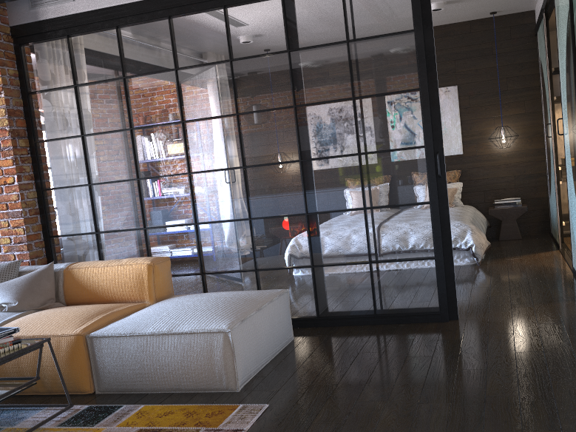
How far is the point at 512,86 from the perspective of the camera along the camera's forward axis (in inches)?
317

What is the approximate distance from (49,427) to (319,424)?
136 cm

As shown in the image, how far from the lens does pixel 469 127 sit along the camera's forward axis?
826 centimetres

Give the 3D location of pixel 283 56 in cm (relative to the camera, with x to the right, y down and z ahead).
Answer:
(-3, -110, 456)

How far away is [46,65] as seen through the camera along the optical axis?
5.13 meters

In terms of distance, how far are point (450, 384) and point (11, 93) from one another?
3.90 m

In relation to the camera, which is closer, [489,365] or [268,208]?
[489,365]

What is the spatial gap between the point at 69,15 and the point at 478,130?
517 cm

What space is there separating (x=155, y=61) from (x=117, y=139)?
65cm

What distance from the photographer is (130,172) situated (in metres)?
5.01

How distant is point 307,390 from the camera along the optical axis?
336 cm

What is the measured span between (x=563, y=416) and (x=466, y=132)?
238 inches

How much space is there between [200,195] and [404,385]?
2250mm

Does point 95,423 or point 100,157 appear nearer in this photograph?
point 95,423

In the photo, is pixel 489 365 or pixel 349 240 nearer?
pixel 489 365

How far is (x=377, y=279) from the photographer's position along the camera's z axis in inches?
178

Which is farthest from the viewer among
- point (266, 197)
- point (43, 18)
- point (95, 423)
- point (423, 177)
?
point (43, 18)

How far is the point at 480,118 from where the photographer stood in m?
8.21

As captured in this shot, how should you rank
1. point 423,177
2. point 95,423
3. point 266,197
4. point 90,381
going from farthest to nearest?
1. point 266,197
2. point 423,177
3. point 90,381
4. point 95,423

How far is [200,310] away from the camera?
3.78 metres

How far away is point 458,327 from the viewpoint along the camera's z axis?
421 cm

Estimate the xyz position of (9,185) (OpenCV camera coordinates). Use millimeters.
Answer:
(-2117, -232, 5109)

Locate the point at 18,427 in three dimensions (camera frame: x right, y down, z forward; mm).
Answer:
(-1344, 1057, 3298)
